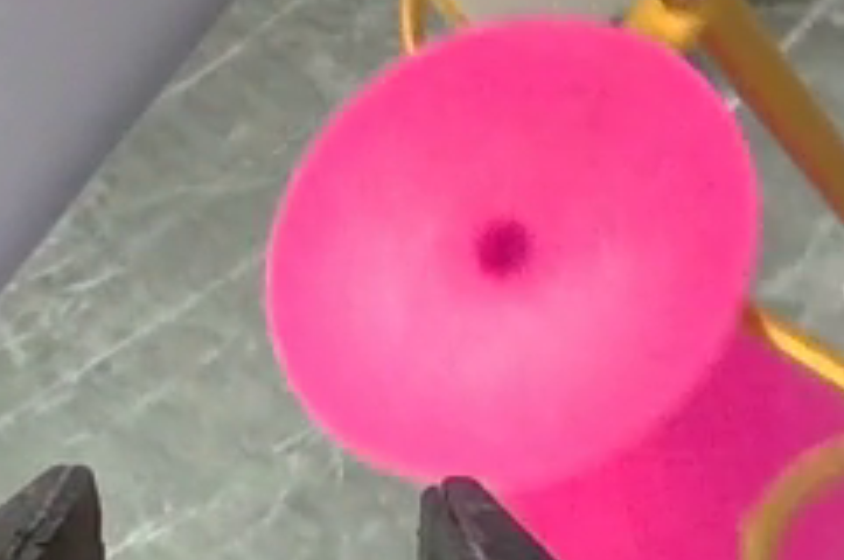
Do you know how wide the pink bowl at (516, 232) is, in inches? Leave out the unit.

2.9

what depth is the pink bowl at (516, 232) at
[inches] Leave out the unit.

8.1

